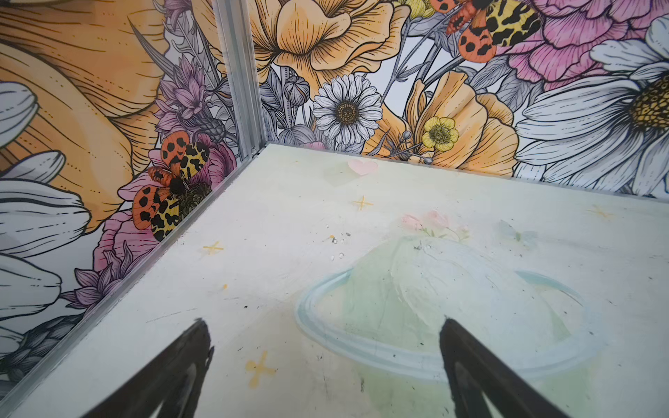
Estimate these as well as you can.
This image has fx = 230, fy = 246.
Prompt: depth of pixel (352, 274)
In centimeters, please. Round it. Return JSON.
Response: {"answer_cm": 25}

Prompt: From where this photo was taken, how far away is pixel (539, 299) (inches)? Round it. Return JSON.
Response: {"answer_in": 9}

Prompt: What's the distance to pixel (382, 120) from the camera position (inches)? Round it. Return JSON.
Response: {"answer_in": 17}

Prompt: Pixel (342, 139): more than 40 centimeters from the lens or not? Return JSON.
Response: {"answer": true}

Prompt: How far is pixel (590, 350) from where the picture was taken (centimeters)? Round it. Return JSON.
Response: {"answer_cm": 19}

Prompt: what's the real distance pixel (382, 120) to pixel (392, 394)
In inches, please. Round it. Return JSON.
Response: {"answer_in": 15}

